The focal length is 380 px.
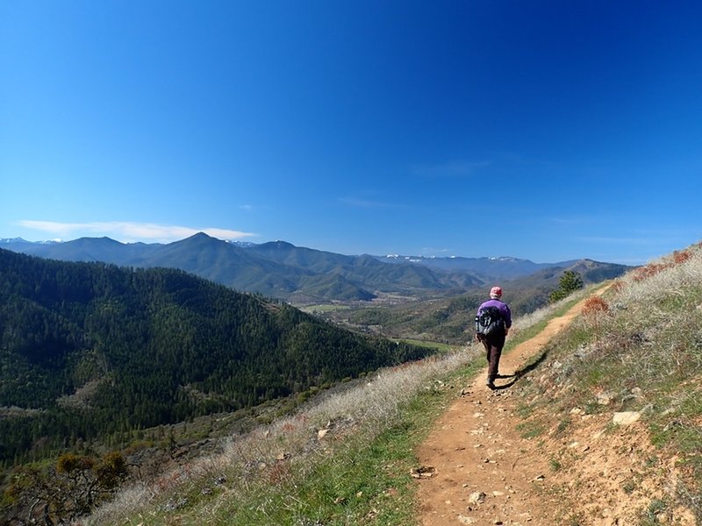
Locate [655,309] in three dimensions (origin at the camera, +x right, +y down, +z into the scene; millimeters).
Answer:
(7058, 1066, 8688)

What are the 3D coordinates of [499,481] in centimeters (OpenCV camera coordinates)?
(238, 350, 601)

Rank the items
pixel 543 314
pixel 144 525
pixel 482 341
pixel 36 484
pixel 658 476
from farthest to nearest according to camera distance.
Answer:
pixel 36 484
pixel 543 314
pixel 482 341
pixel 144 525
pixel 658 476

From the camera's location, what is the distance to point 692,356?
246 inches

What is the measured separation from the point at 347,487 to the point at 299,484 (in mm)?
1206

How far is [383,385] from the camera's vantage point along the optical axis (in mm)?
15789

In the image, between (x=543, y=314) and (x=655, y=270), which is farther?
(x=543, y=314)

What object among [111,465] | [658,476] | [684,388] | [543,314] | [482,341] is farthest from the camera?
[111,465]

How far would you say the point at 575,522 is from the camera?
4.50 metres

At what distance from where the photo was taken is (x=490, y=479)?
612cm

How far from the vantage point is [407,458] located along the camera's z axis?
7516 mm

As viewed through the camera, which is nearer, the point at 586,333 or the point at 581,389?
the point at 581,389

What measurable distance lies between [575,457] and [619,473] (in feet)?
3.30

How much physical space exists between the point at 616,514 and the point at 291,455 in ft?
25.9

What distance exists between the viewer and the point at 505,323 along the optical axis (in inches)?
439

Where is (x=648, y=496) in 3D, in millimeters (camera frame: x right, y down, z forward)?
(3333, 2616, 4199)

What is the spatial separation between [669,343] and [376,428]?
6.45 metres

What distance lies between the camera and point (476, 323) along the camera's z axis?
11.5m

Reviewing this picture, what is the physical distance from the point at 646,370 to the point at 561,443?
203 centimetres

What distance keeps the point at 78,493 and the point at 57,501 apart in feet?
7.04

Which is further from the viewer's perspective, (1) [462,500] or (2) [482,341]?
(2) [482,341]

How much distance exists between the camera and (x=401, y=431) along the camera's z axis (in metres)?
9.26

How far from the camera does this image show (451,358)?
17.6 metres
